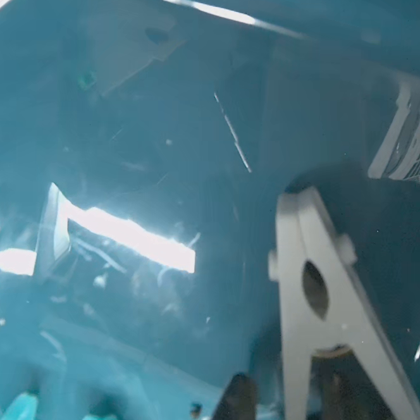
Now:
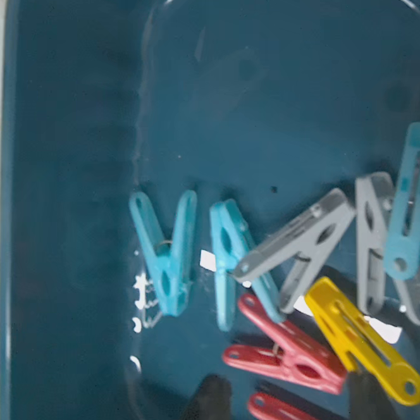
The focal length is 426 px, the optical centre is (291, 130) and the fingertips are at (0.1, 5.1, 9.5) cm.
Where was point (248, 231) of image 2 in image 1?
out of view
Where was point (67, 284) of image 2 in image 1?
out of view
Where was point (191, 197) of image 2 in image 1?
[24, 408]
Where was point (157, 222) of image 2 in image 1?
out of view
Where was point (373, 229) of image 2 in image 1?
out of view
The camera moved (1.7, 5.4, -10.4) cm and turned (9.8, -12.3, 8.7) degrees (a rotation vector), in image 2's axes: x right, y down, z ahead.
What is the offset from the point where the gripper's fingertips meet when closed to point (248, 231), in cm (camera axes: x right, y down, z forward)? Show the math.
Match in image 1: out of view, so can't triangulate
Estimated depth ≈ 19.6 cm
Right of the camera ≈ -2.0 cm
Down from the camera ≈ 4.3 cm
From the fingertips = (right, down, depth) - fingertips = (-2.0, 4.3, 19.6) - (0.1, 5.1, 9.5) = (-2.1, -0.8, 10.1) cm
Between the fingers? no
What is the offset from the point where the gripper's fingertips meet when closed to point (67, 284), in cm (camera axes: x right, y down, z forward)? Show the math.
Match in image 1: out of view, so can't triangulate
Estimated depth ≈ 17.7 cm
Right of the camera ≈ -9.3 cm
Down from the camera ≈ 6.0 cm
From the fingertips = (right, down, depth) - fingertips = (-9.3, 6.0, 17.7) - (0.1, 5.1, 9.5) = (-9.4, 0.9, 8.2) cm
Between the fingers? no
